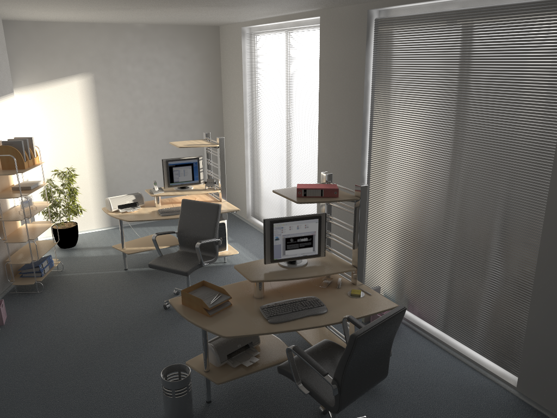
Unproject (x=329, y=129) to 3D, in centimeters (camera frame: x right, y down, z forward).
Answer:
(57, -89, 538)

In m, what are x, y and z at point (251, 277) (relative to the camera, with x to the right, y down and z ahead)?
(-0.21, 0.53, 3.71)

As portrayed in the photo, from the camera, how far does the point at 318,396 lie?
2.97 meters

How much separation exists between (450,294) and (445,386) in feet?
2.68

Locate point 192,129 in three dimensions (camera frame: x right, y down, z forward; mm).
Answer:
(-1376, -1280, 7748)

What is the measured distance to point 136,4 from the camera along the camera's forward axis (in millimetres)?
4495

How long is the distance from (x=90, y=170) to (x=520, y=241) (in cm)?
585

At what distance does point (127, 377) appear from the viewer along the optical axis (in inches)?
156

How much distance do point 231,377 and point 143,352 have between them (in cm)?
118

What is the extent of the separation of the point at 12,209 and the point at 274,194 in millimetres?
3297

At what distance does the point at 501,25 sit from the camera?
3.46 meters

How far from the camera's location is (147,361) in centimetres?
418

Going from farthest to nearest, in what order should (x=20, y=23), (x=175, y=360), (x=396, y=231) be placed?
(x=20, y=23), (x=396, y=231), (x=175, y=360)

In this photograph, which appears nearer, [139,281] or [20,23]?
[139,281]

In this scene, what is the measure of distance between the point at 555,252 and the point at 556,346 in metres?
0.68

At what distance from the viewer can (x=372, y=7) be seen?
4.48 meters

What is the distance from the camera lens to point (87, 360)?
4203 mm

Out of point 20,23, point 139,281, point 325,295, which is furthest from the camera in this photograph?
point 20,23

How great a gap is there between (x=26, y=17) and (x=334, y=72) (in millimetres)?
3776

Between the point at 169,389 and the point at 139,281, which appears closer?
the point at 169,389

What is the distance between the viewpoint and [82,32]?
663 centimetres

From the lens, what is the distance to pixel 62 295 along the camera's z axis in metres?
5.36

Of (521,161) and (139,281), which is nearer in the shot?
(521,161)
